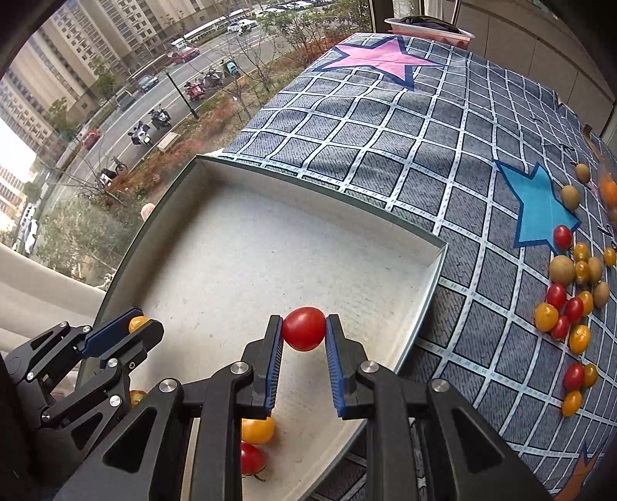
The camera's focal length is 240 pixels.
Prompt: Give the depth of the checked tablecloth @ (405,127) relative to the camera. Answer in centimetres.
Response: Approx. 18.9 cm

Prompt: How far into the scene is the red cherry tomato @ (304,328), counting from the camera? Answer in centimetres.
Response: Approx. 11.1 cm

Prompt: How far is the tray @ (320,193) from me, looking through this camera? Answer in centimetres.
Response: Approx. 14.4 cm

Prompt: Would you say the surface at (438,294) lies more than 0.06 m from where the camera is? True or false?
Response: True

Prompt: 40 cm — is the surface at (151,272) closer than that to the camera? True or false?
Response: True

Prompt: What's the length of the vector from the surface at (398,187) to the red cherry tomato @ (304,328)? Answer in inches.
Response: Approx. 5.1 in

